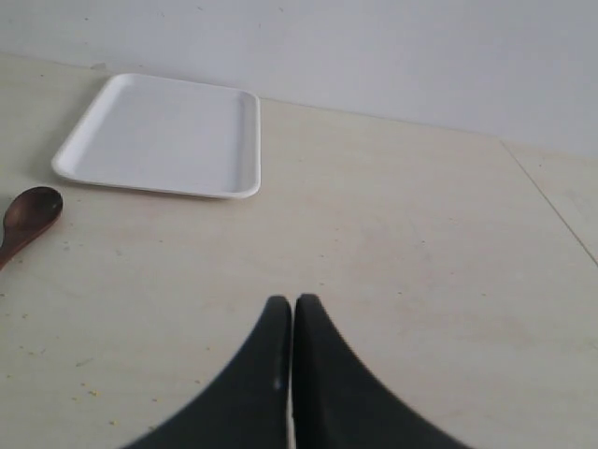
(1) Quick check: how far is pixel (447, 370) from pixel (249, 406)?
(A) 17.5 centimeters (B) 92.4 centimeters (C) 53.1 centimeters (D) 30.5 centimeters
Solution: (D) 30.5 centimeters
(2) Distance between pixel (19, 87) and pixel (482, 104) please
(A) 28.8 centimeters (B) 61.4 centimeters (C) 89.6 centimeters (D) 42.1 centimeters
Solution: (B) 61.4 centimeters
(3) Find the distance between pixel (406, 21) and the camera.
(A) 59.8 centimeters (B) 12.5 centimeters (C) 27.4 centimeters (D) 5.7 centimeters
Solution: (A) 59.8 centimeters
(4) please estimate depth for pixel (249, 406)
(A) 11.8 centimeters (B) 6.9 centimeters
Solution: (B) 6.9 centimeters
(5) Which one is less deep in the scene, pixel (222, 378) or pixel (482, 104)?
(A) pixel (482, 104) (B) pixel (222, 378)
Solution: (B) pixel (222, 378)
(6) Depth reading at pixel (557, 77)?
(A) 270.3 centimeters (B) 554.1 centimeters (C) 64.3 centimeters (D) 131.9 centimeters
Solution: (C) 64.3 centimeters
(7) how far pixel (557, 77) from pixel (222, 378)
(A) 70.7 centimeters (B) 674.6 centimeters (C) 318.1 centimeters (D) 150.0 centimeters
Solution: (A) 70.7 centimeters
